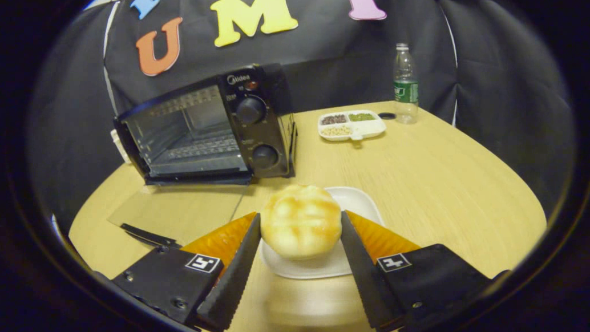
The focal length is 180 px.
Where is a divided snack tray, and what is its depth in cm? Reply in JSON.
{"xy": [352, 125], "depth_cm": 43.5}
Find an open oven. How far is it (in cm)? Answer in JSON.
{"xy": [206, 129], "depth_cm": 46.8}
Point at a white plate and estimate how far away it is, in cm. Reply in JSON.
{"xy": [358, 203], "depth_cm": 23.0}
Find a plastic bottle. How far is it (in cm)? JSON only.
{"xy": [405, 84], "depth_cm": 36.5}
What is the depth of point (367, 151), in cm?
34.9
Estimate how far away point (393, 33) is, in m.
0.561
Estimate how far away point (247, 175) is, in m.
0.301
